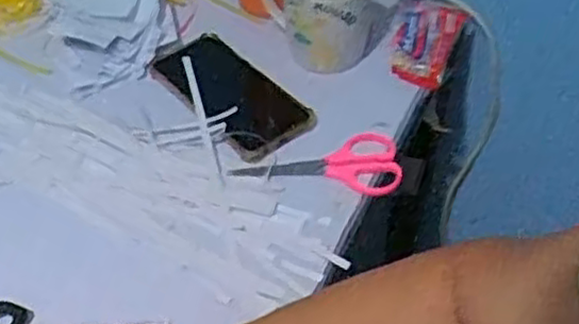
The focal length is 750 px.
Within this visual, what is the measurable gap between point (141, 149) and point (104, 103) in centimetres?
6.5

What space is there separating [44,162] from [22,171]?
20 mm

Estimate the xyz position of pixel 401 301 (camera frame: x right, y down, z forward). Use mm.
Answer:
(61, 76, 412)

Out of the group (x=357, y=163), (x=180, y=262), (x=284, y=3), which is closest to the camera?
(x=180, y=262)

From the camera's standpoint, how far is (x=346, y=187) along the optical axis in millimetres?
620

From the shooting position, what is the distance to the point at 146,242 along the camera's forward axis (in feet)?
1.929

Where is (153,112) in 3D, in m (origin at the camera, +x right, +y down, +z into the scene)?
(-0.124, -0.046, 0.677)

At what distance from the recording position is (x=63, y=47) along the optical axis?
2.339ft

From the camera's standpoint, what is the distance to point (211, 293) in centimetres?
55.5

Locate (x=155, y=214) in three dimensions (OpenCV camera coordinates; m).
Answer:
(-0.109, 0.042, 0.603)

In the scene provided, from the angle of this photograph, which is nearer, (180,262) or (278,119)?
(180,262)

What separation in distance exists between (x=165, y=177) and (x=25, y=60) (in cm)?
20.6

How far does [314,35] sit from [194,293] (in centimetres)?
29.3

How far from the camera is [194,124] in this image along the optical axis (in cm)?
66.5

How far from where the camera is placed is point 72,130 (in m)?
0.656

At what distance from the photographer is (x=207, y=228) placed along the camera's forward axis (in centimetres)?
59.0

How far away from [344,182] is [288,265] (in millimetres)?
94

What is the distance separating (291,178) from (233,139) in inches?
2.76

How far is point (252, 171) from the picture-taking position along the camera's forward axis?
639 millimetres

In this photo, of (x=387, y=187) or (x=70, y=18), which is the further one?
(x=70, y=18)

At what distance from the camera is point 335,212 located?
605mm

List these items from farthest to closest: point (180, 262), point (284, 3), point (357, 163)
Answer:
point (284, 3)
point (357, 163)
point (180, 262)

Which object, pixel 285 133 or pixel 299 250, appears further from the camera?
pixel 285 133
